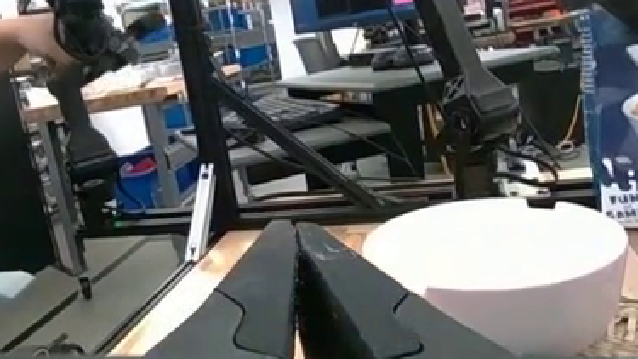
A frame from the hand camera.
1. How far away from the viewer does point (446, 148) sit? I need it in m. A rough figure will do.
Approximately 0.77 meters.
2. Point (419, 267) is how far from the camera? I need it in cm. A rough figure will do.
Approximately 52 centimeters.
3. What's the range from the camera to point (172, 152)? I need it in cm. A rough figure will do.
Approximately 265 centimeters.
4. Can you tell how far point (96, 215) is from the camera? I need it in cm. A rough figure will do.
Approximately 89 centimeters.
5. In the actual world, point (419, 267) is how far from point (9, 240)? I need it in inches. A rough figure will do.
Approximately 115 inches.
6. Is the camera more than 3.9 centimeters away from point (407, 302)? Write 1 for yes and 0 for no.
1
